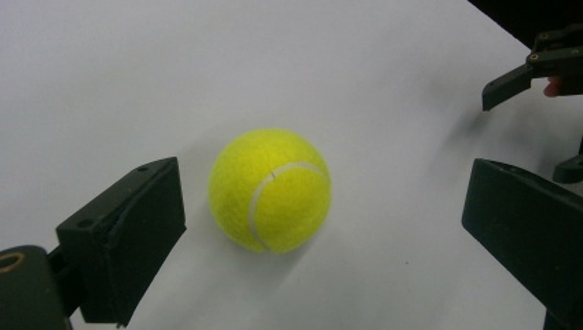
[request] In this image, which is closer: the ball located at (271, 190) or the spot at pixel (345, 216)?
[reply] In this photo, of the ball located at (271, 190) and the spot at pixel (345, 216), the one closer to the camera is the ball located at (271, 190).
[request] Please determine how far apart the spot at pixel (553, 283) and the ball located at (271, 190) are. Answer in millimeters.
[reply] The 3D distance between the spot at pixel (553, 283) and the ball located at (271, 190) comes to 96 millimeters.
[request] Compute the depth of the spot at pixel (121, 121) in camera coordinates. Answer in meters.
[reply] The depth of the spot at pixel (121, 121) is 0.190 meters.
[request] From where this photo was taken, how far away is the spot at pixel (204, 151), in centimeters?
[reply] The z-distance from the camera to the spot at pixel (204, 151) is 19.8 centimeters.
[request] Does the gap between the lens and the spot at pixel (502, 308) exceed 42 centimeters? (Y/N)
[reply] N
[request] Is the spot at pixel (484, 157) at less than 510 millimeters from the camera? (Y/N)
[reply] Y
